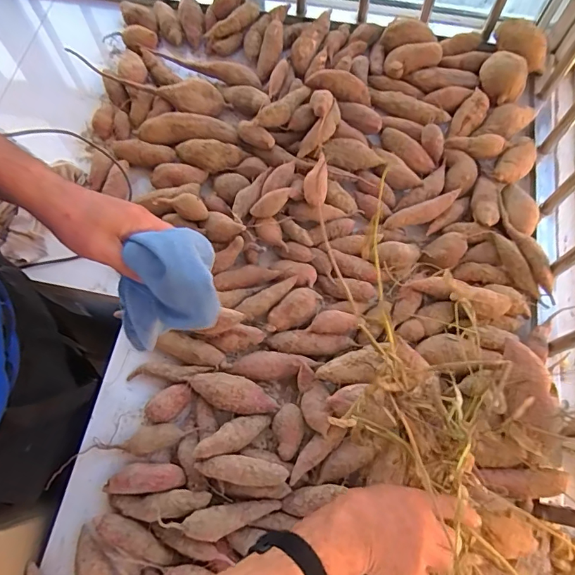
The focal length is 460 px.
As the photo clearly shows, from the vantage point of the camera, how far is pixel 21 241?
0.783 m

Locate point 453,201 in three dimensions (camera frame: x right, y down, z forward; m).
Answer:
(0.287, -0.149, 0.791)

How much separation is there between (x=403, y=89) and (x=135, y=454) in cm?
80.8

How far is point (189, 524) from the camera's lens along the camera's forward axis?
588mm

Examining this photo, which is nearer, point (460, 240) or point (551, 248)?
point (460, 240)

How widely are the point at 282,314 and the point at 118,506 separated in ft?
1.168

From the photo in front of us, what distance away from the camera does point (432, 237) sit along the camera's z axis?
0.791 meters

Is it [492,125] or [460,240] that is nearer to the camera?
[460,240]

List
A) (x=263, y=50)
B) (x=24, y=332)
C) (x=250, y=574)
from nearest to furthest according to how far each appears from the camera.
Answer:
(x=250, y=574)
(x=24, y=332)
(x=263, y=50)

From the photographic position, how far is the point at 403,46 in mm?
895

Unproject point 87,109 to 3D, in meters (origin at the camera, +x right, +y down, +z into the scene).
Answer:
(-0.630, -0.559, 1.436)

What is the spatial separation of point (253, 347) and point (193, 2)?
0.740 metres

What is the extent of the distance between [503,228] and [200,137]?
1.823 feet

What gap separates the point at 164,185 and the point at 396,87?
488mm

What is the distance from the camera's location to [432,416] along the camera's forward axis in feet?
1.768

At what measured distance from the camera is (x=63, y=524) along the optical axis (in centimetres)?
64.7

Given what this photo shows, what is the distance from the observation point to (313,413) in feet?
2.137

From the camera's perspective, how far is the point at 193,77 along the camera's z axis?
0.906 meters

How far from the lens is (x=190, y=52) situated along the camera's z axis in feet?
3.109

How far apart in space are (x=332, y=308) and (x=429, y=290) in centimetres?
15.5

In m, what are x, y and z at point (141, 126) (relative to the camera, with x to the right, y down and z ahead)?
(-0.270, -0.296, 0.843)

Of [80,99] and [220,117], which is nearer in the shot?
[220,117]

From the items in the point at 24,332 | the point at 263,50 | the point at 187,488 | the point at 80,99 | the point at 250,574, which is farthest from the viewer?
the point at 80,99
